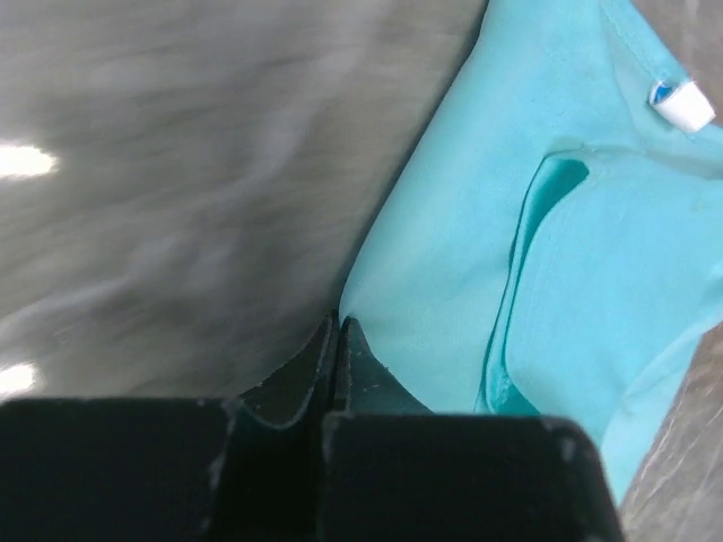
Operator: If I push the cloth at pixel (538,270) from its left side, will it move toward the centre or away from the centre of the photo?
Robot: away from the centre
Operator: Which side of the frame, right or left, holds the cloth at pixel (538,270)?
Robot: right
